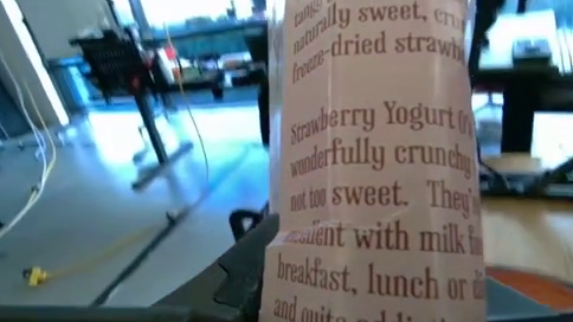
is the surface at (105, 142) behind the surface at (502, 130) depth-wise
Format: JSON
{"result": true}

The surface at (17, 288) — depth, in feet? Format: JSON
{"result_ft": 7.0}

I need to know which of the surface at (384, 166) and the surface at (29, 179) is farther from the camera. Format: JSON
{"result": "surface at (29, 179)"}

